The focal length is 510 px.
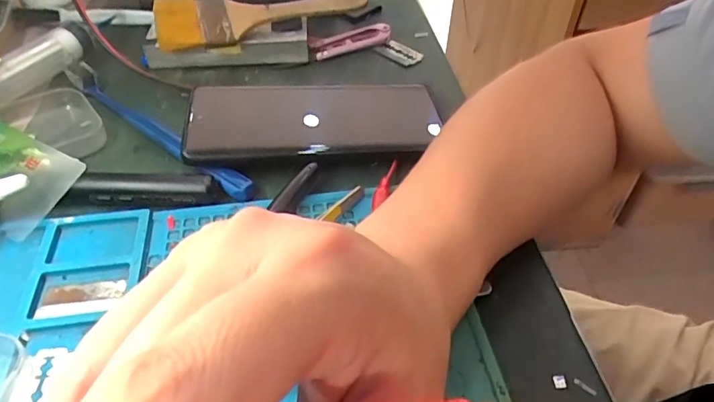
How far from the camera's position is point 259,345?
0.088 m

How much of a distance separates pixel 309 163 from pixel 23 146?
6.52 inches

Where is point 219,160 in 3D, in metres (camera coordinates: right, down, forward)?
(-0.080, -0.024, 0.298)

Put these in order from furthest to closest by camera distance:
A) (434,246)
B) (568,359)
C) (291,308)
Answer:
1. (568,359)
2. (434,246)
3. (291,308)

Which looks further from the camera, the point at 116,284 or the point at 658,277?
the point at 658,277

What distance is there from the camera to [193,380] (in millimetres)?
81

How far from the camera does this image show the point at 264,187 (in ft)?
1.010

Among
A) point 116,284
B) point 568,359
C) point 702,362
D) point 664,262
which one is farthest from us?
point 664,262

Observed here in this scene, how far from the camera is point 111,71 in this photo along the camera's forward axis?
0.384 meters

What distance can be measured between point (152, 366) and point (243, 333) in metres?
0.015

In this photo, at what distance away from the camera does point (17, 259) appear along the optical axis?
261mm

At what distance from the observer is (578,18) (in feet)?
2.273

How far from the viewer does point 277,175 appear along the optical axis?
31.1 centimetres

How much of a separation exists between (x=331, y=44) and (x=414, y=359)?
1.115 ft

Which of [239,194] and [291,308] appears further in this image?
[239,194]

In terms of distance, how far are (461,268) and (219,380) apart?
0.382 feet

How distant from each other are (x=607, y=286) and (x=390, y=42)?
109.5 cm

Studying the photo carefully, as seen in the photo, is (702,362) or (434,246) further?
(702,362)

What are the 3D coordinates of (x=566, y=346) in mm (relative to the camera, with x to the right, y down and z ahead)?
(96, 67, 234)

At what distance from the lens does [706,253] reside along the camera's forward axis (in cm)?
124.2

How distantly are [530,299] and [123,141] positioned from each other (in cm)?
26.9

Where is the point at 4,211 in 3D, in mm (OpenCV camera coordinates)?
(-192, 6, 278)

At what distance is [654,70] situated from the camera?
279mm
